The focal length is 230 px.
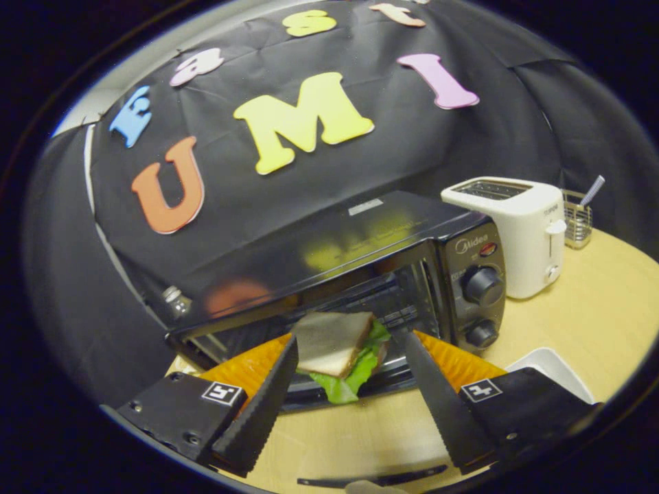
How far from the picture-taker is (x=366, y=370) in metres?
0.212

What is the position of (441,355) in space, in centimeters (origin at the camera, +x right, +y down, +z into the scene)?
(6.5, 7.2, 10.2)

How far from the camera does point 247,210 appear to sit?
53.7 centimetres

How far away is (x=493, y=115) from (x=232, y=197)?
81.7 centimetres

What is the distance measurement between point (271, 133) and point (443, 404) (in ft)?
2.098

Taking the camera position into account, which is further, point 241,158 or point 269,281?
point 241,158

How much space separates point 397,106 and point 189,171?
1.965ft

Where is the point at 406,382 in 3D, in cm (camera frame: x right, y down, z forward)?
(10.1, 20.9, 23.2)

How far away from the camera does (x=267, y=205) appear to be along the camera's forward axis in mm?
540

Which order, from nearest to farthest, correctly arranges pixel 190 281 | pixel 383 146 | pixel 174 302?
pixel 174 302, pixel 383 146, pixel 190 281

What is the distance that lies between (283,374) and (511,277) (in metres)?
0.318

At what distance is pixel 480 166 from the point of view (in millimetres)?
454

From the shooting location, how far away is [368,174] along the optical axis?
1.678 feet

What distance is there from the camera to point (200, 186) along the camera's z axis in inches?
20.31

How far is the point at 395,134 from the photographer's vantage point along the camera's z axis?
457 millimetres

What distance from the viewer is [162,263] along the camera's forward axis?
551 millimetres

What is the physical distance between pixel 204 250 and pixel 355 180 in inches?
18.25

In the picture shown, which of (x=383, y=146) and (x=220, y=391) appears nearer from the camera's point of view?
(x=220, y=391)

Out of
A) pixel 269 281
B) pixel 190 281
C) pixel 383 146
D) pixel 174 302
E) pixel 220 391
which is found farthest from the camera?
pixel 190 281

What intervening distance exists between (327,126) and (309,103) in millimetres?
100

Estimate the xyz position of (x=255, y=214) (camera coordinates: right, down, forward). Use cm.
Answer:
(-19.3, -9.6, 54.1)

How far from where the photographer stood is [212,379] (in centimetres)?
8.2

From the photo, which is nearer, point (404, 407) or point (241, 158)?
point (404, 407)
